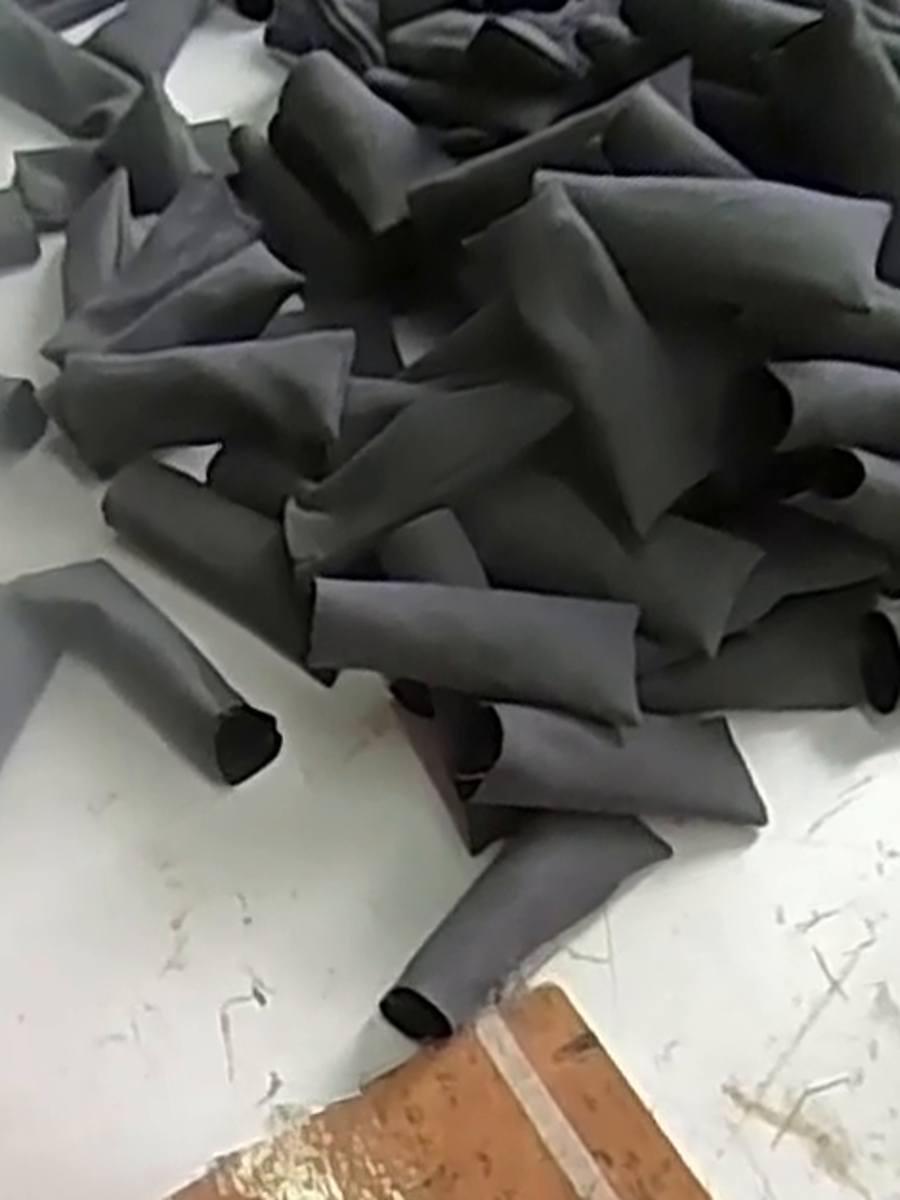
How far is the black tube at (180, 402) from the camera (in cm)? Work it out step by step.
Edge pixels: (53, 420), (347, 390)
Actual size ≈ 10.7 cm
Size in the image = √((347 - 53)² + (420 - 390)²) = 296 px
Focal length ≈ 1380 px
Distance = focal length × actual size / size in the image = 1380 × 10.7 / 296 = 49.9 cm
